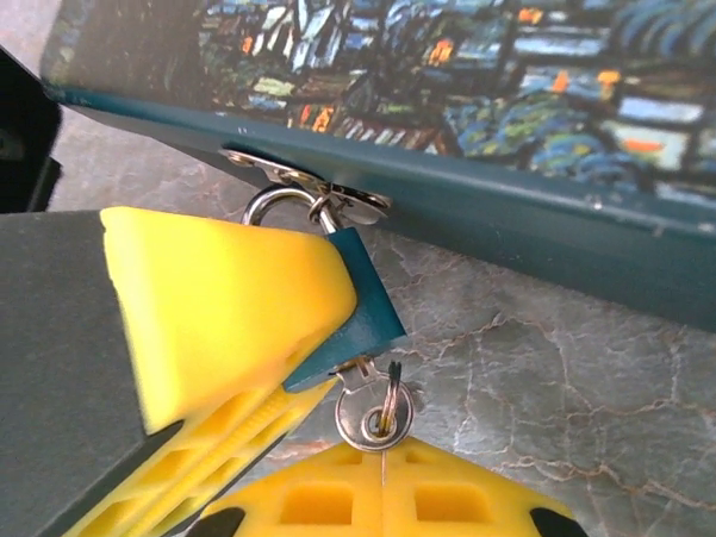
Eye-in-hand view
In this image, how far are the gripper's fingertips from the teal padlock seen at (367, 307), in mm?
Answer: 32 mm.
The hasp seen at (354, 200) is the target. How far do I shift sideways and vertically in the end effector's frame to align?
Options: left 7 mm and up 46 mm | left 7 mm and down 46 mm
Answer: left 7 mm and up 46 mm
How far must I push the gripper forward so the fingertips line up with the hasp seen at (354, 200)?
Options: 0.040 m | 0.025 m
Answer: 0.025 m
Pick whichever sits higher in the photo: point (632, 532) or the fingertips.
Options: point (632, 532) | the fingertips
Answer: the fingertips
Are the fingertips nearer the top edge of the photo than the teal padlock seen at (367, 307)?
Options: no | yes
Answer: no
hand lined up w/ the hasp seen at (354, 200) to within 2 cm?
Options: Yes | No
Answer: No
